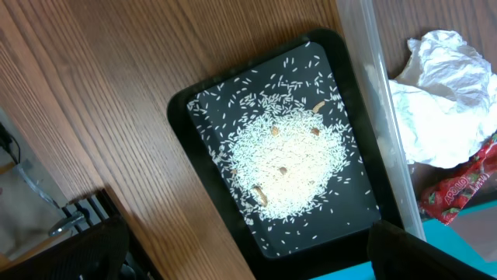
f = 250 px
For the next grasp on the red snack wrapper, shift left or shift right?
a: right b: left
a
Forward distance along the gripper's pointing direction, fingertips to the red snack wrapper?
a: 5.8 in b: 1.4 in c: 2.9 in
a
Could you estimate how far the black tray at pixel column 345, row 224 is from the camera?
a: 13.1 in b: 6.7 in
a
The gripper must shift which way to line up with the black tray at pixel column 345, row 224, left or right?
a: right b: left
a
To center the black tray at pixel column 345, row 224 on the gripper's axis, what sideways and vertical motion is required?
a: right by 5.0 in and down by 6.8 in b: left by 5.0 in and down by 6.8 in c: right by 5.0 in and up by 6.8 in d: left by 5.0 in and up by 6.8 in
a
